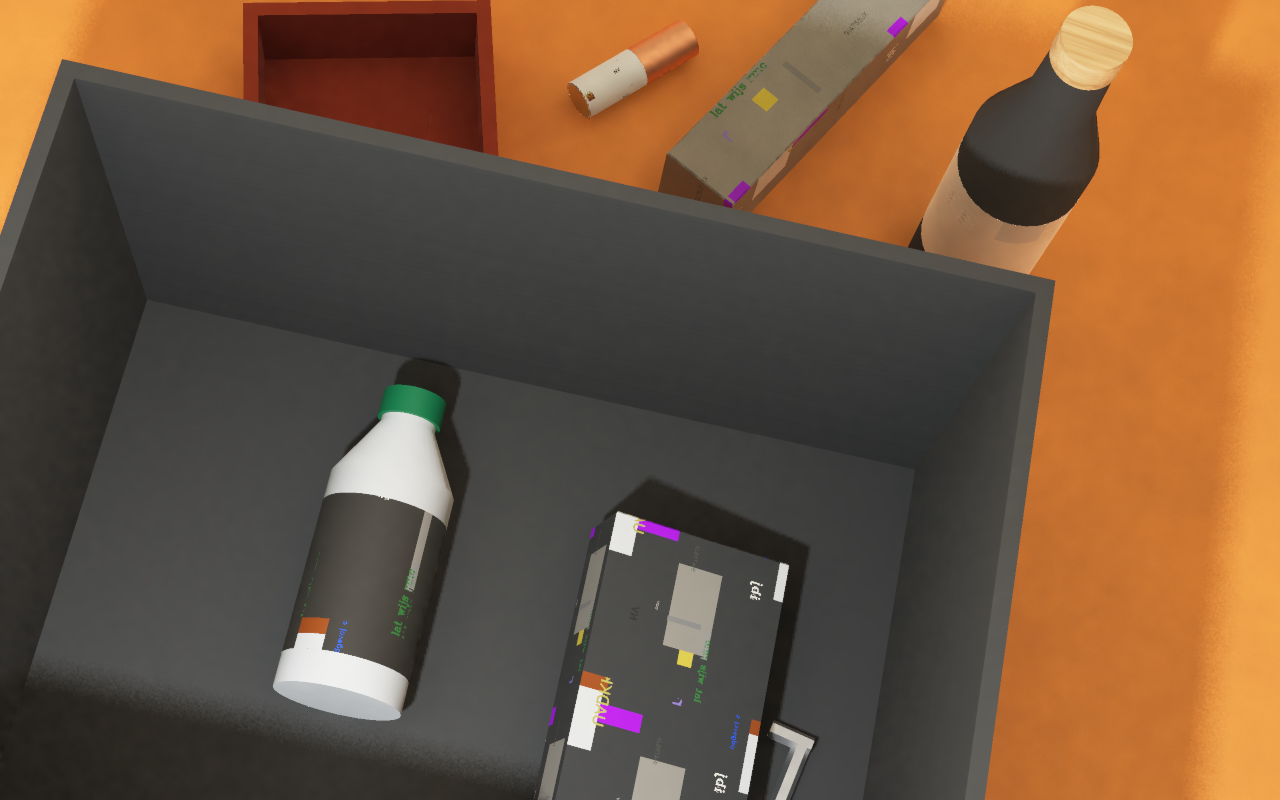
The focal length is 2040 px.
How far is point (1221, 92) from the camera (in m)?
1.10
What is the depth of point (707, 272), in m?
0.85
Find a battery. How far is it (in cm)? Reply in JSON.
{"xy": [633, 68], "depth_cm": 105.1}
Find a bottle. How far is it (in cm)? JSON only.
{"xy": [371, 566], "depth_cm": 90.3}
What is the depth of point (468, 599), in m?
0.96
